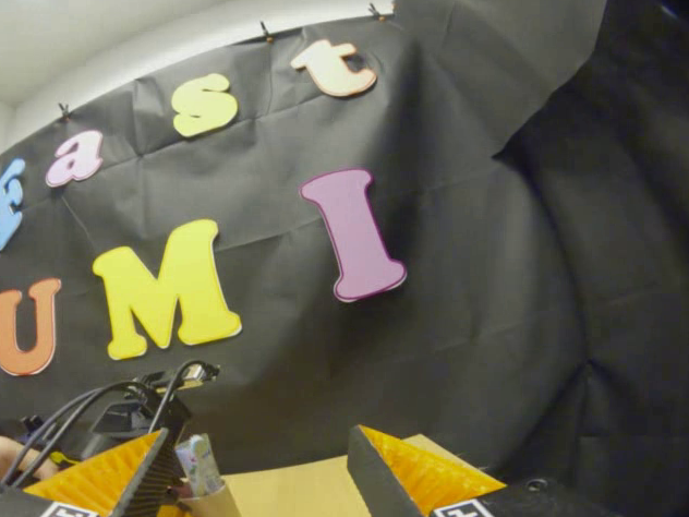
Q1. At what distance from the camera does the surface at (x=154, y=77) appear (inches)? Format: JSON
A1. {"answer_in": 39.6}

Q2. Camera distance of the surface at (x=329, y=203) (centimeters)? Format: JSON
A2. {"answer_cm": 71.3}

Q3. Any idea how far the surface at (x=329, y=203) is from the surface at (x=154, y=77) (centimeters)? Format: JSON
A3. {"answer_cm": 95.9}

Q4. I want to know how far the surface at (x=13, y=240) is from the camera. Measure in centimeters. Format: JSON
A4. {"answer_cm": 79.9}

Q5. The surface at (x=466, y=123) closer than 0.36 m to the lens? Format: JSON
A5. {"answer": false}

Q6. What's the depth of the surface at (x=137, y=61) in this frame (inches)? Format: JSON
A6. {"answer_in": 66.8}

